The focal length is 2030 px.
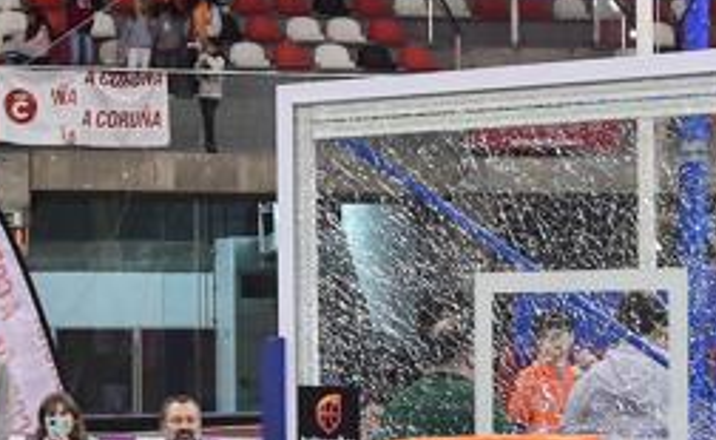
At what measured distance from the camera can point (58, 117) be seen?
15.3 metres

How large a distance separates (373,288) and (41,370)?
5.26m

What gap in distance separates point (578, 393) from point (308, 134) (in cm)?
117

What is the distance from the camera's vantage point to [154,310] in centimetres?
1563

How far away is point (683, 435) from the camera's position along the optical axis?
5.36m

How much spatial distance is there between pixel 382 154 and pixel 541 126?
0.56 meters

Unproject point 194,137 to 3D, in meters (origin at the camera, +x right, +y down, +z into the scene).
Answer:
(-1.25, -0.64, 15.77)

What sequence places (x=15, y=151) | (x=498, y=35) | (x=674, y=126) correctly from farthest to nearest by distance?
(x=498, y=35)
(x=15, y=151)
(x=674, y=126)

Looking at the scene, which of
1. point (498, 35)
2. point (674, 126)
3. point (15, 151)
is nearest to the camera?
point (674, 126)

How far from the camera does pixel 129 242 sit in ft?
51.9

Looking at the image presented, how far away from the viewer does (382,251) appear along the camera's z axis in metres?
5.95

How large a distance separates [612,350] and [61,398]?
15.5 feet

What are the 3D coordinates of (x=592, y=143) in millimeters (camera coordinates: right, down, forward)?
(643, -211, 5541)

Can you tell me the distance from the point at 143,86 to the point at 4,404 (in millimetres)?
5385

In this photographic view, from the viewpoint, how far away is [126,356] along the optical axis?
15428mm

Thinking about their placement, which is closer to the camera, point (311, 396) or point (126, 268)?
point (311, 396)

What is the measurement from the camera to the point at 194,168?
15.8 metres

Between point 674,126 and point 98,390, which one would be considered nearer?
point 674,126

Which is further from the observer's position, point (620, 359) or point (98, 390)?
point (98, 390)

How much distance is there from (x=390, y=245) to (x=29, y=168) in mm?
9709

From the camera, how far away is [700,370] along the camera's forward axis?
5.32 meters

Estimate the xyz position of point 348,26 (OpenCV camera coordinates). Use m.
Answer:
(-0.09, -1.85, 19.41)

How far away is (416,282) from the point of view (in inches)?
234
